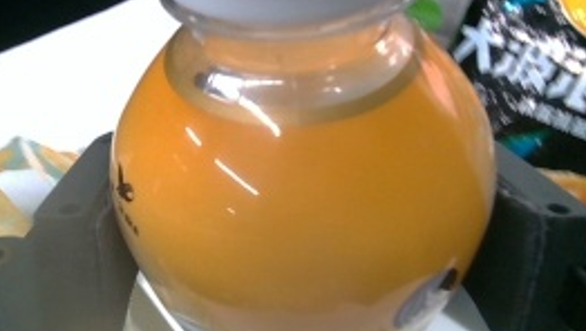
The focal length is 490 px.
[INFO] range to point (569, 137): 20.7 cm.
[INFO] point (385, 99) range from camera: 6.1 cm.
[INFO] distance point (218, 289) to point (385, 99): 3.2 cm.
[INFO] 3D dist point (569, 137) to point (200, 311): 18.9 cm.
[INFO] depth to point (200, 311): 6.8 cm.
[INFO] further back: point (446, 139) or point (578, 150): Point (578, 150).
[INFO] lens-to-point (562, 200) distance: 7.7 cm.
